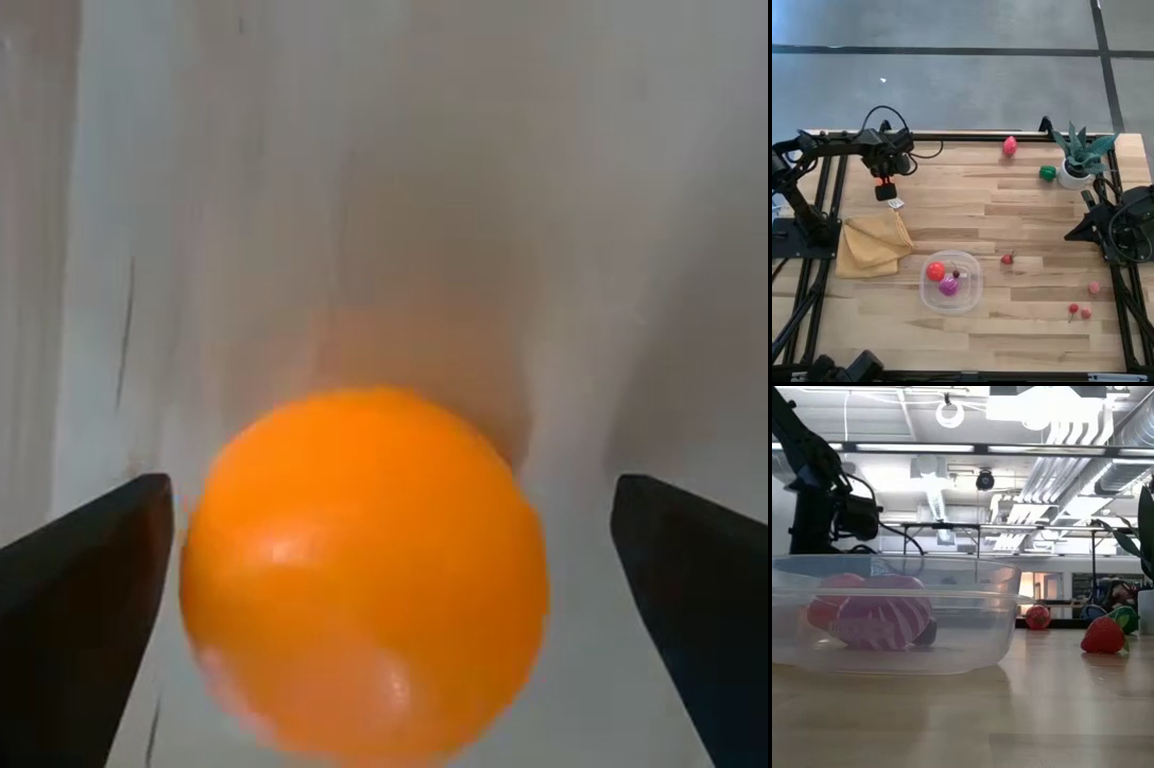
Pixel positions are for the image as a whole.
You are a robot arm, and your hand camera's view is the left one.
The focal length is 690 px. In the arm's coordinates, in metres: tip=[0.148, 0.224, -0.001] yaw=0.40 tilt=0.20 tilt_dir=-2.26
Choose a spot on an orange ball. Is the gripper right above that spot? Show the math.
Orange ball: at (364, 570)
Spot straight below the gripper: (410, 511)
Offset right in the image ≈ -0.003 m
Offset up in the image ≈ 0.008 m, after correcting for the viewing angle (in raw pixels, the point is below the landing spot)
Image right, in the arm's axes = (cos(yaw), sin(yaw)) = (cos(0.40), sin(0.40)) = (0.921, 0.389)
Image up, in the arm's axes = (-sin(yaw), cos(yaw)) = (-0.389, 0.921)
Move = offset right × image right + offset up × image up = -0.003 × (0.921, 0.389) + 0.008 × (-0.389, 0.921) = (-0.006, 0.006) m
New position = tip + move = (0.148, 0.224) + (-0.006, 0.006) = (0.142, 0.230) m
Distance to move = √((-0.006)² + 0.006²) = 0.008 m
Lined up (within 0.02 m)? 0.008 < 0.02, so yes
